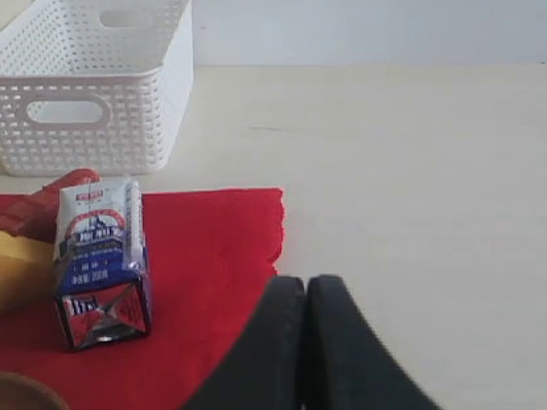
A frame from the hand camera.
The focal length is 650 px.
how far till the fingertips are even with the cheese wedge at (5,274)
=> around 23.0 cm
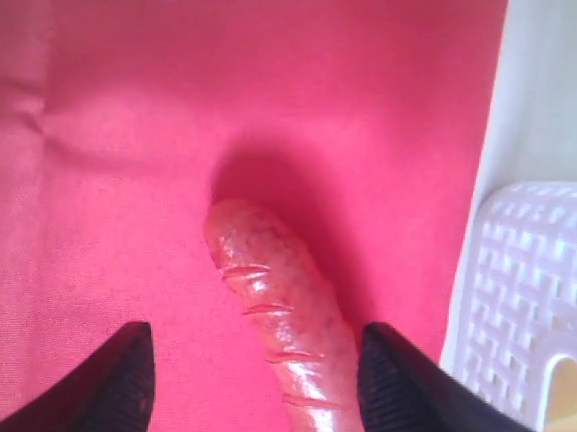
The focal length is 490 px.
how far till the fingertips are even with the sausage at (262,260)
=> around 2.5 cm
